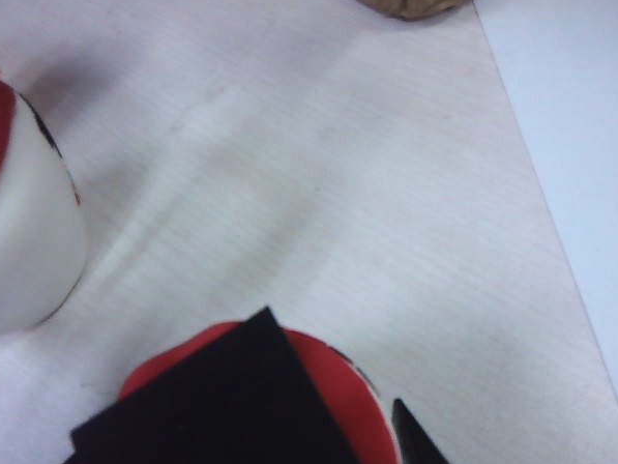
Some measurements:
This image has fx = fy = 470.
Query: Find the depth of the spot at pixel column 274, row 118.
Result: Maybe 0.160 m.
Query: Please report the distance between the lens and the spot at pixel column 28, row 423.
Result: 0.128 m from the camera.
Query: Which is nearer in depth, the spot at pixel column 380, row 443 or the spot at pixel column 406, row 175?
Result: The spot at pixel column 380, row 443, I think.
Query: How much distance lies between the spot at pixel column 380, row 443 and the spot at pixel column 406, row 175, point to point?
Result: That's roughly 0.091 m.
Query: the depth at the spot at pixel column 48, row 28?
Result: 0.191 m.
